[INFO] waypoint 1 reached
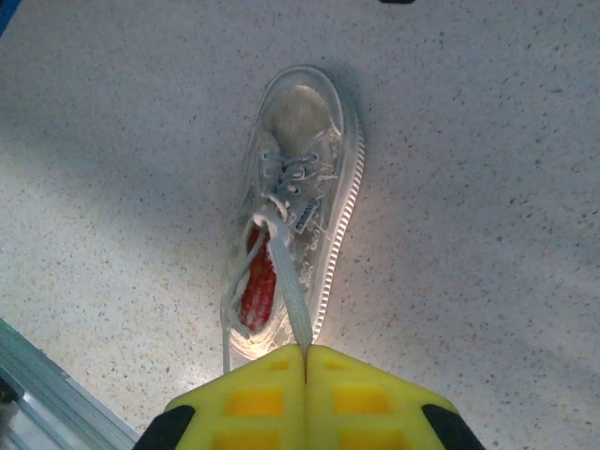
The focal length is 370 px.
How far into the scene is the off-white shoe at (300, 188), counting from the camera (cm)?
approx. 28.3 centimeters

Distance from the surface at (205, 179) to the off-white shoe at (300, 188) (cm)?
approx. 13.3 centimeters

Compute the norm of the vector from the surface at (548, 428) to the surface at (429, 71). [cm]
approx. 29.1 centimeters

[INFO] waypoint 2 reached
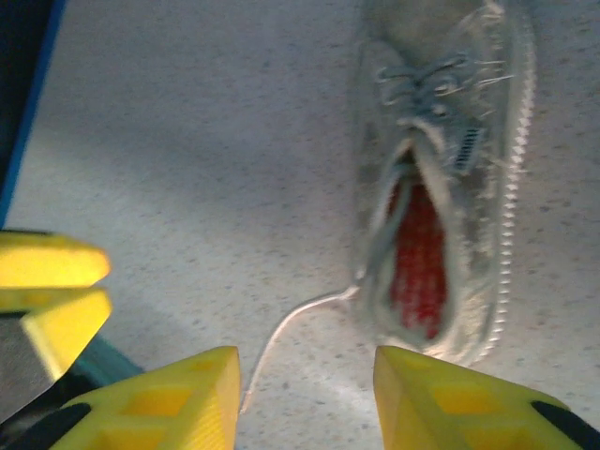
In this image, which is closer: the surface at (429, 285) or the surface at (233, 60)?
the surface at (429, 285)

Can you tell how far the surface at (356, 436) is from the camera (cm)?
approx. 23.5 centimeters

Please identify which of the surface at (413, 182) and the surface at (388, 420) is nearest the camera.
the surface at (388, 420)

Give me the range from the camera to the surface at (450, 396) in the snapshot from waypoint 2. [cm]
approx. 7.1 centimeters

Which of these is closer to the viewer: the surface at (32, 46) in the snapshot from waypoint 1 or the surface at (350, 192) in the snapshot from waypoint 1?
the surface at (350, 192) in the snapshot from waypoint 1

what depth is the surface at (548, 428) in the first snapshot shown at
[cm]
approx. 24.4 centimeters

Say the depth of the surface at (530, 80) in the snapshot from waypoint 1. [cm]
approx. 29.7 centimeters

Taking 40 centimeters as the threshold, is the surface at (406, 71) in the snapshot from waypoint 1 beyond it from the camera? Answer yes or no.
no

